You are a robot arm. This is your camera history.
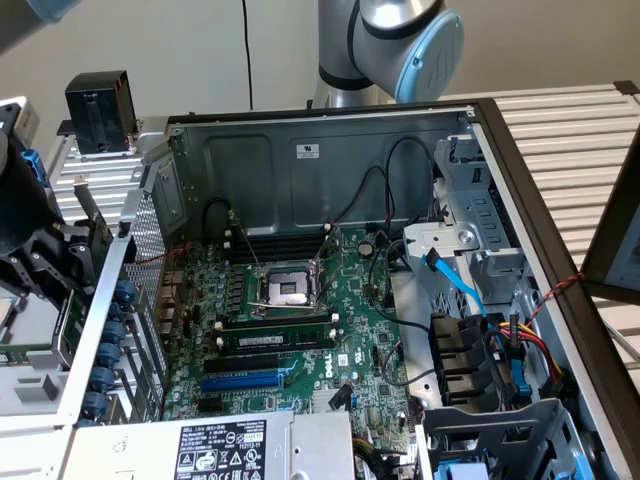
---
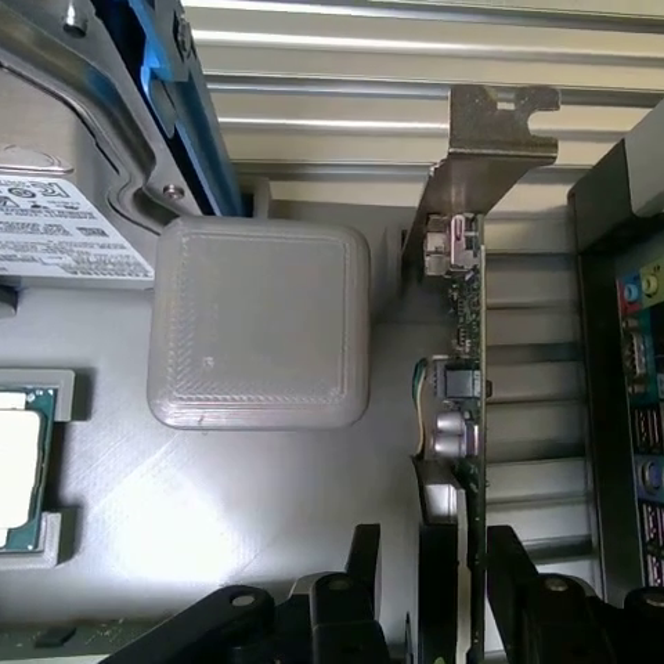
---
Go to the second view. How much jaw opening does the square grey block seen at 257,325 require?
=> Roughly 28mm.
